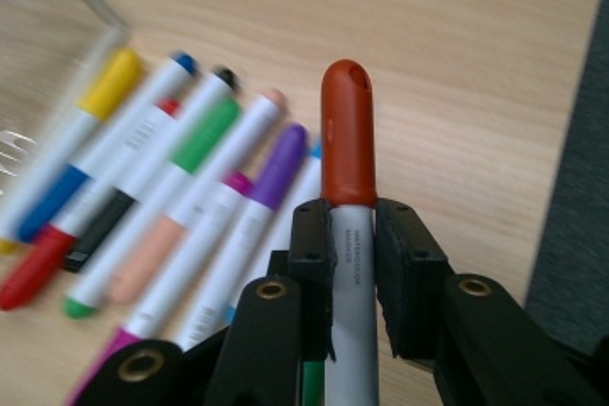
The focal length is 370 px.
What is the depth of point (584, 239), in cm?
77.7
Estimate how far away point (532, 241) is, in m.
0.174
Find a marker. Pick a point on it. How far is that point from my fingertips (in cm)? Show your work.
Where the fingertips would meet: pixel (348, 224), depth ≈ 11.2 cm
Marker: pixel (224, 274), depth ≈ 17.2 cm
Ahead = object depth - fingertip depth = 17.2 - 11.2 = 6.0 cm
Right of the fingertips ≈ -5.3 cm
Down from the fingertips ≈ 2.7 cm
Total distance = √(ahead² + right² + down²) = √(6.0² + (-5.3)² + 2.7²) = 8.4 cm
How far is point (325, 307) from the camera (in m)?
0.076
